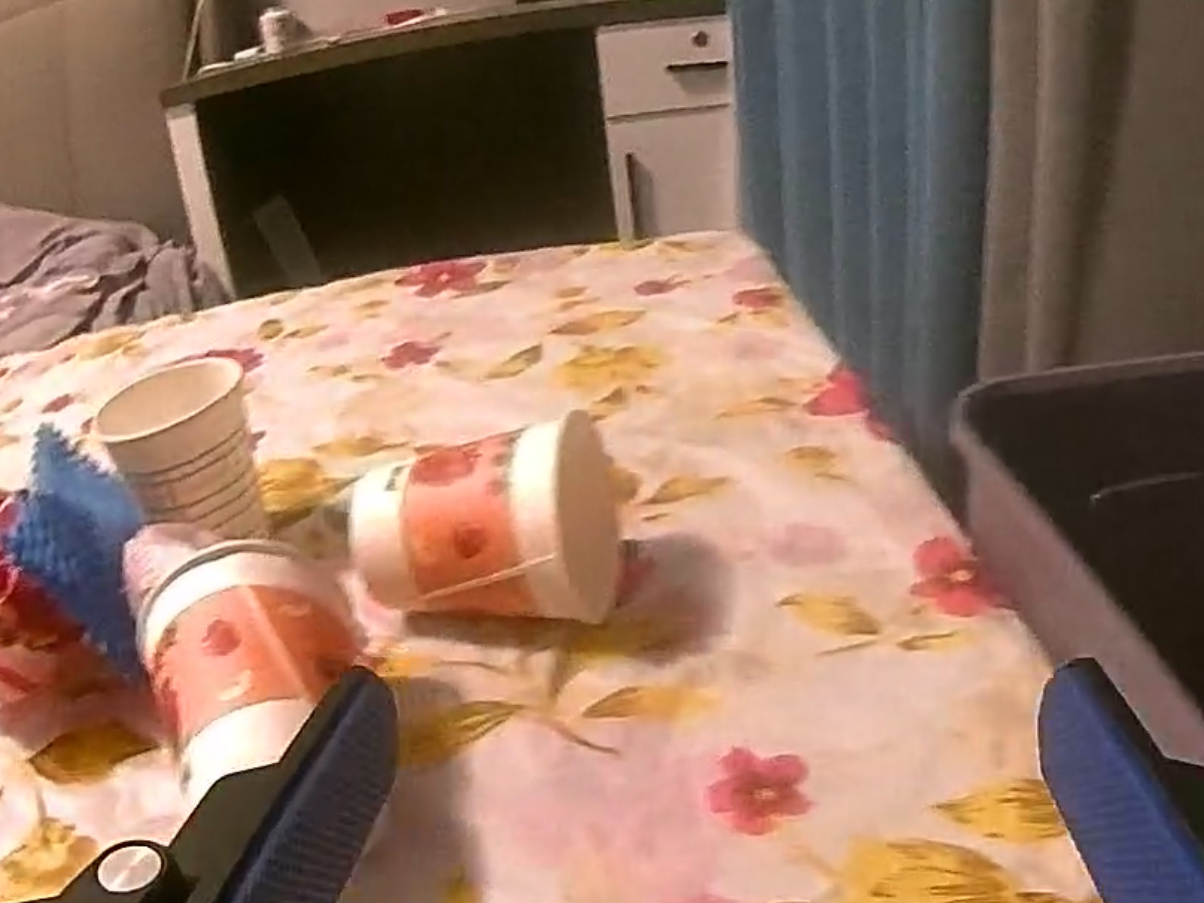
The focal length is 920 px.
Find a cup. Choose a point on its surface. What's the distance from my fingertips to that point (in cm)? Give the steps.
Where the fingertips would meet: pixel (719, 697), depth ≈ 12.9 cm
Cup: pixel (508, 526), depth ≈ 28.4 cm
Forward = object depth − fingertip depth = 28.4 − 12.9 = 15.5 cm
Right of the fingertips ≈ -6.5 cm
Down from the fingertips ≈ -1.0 cm
Distance = √(forward² + right² + down²) = √(15.5² + (-6.5)² + (-1.0)²) = 16.8 cm
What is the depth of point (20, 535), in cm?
23.8
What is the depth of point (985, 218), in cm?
60.2
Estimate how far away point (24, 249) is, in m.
1.329
